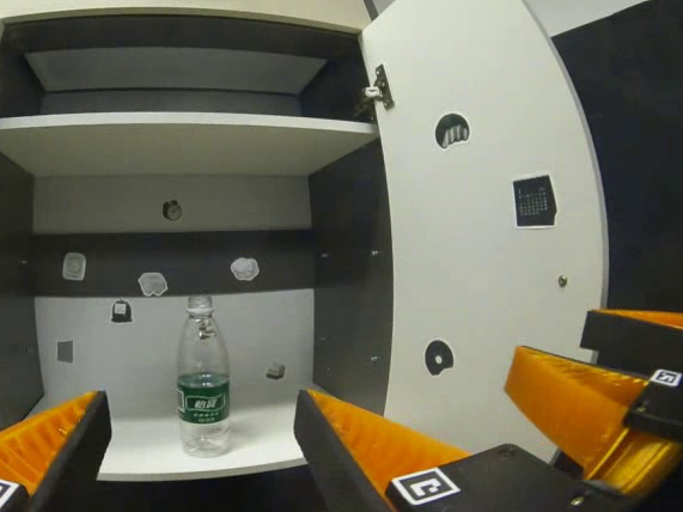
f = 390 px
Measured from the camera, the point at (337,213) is 23.6 in away.
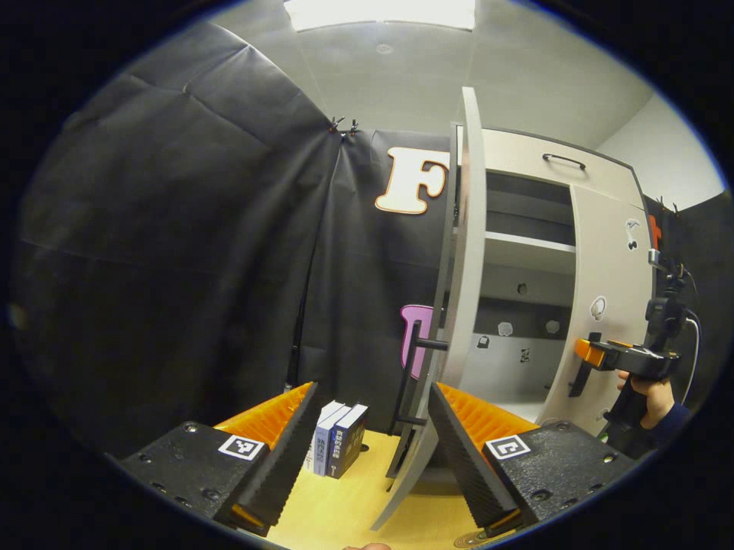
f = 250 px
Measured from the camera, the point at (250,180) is 18.9 in away.
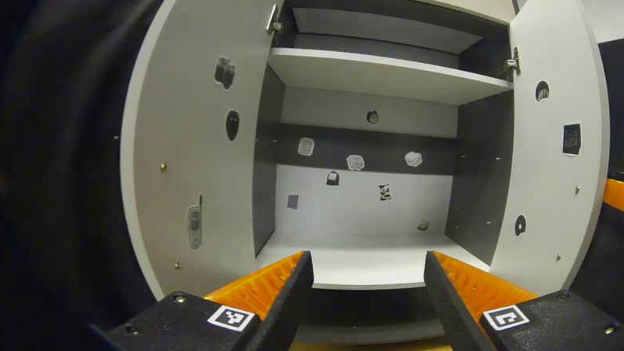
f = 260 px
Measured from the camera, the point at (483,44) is 17.0 in away.
